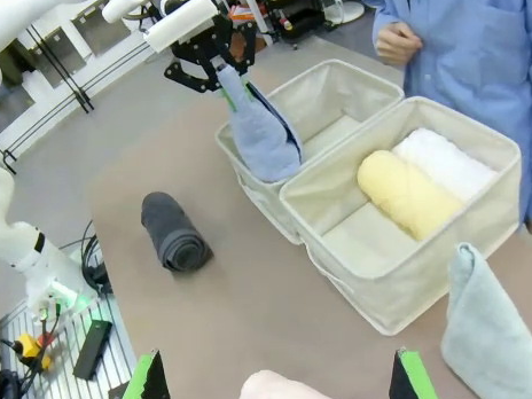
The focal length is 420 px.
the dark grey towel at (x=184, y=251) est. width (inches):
3
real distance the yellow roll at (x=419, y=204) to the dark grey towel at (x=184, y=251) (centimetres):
39
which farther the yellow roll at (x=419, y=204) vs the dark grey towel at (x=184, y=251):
dark grey towel
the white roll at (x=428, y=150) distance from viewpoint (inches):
23
